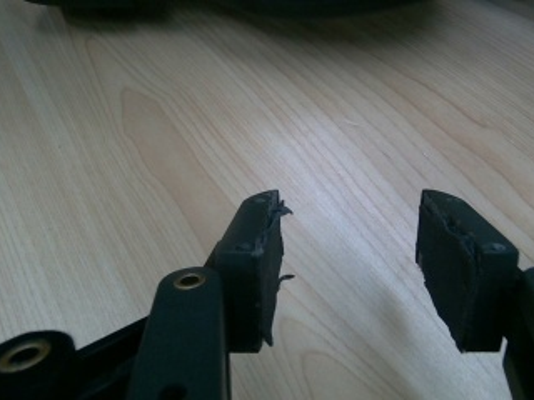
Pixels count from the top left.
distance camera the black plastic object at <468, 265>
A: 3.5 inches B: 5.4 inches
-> A
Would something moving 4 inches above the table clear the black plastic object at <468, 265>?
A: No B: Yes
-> B
